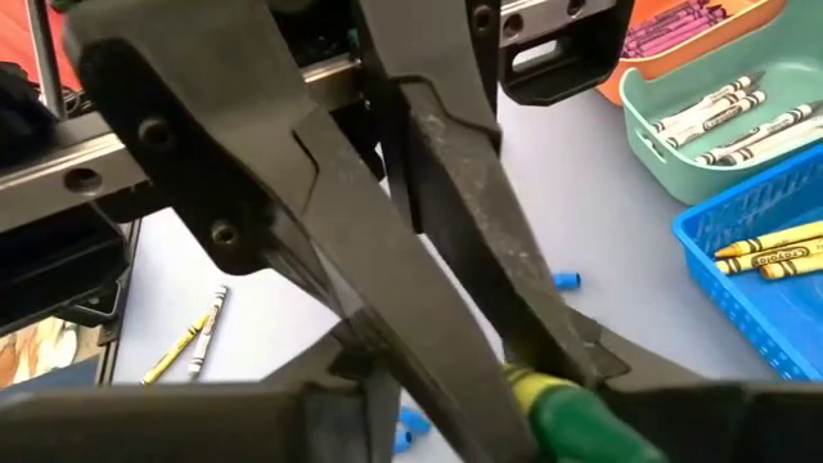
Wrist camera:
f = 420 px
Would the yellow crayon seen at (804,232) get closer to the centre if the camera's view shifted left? no
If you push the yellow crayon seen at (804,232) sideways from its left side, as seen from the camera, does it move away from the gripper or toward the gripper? away from the gripper
